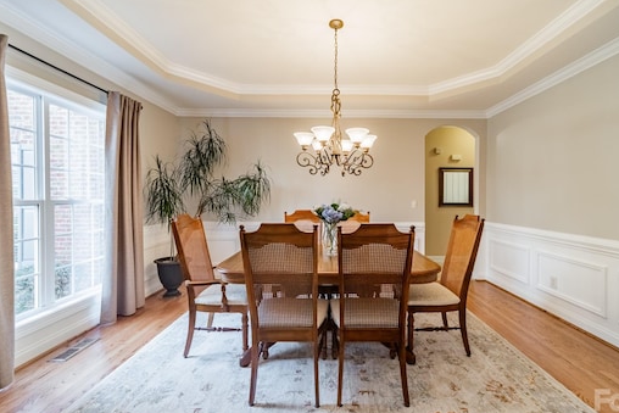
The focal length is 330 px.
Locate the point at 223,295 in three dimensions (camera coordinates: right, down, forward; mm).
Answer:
(-606, 635, 2456)

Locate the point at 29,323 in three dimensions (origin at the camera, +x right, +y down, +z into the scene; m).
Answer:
(-2.08, 0.87, 2.66)

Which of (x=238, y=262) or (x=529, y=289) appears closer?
(x=238, y=262)

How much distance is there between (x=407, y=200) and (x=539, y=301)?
2057 mm

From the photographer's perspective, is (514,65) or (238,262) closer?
(238,262)

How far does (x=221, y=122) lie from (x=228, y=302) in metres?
3.21

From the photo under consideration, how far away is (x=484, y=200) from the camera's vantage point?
4728 millimetres

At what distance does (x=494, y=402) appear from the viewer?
6.50 ft

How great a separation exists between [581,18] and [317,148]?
7.27 ft

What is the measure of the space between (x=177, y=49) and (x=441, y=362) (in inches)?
143

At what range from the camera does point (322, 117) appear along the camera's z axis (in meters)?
4.82

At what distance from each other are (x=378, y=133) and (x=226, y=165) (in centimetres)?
229

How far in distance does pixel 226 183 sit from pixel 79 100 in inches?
78.5

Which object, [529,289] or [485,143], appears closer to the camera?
[529,289]

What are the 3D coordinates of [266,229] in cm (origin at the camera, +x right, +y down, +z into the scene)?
(-23, 13, 187)

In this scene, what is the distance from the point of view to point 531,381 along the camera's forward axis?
2.17m

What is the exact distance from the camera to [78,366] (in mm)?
2588

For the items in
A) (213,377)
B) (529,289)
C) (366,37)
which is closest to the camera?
(213,377)

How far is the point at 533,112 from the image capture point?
12.1ft

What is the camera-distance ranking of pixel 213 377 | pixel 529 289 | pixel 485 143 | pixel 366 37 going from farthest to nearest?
pixel 485 143 → pixel 529 289 → pixel 366 37 → pixel 213 377

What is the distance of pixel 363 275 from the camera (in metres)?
1.94

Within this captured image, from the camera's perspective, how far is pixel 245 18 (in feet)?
8.72

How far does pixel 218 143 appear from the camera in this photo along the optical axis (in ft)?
16.0
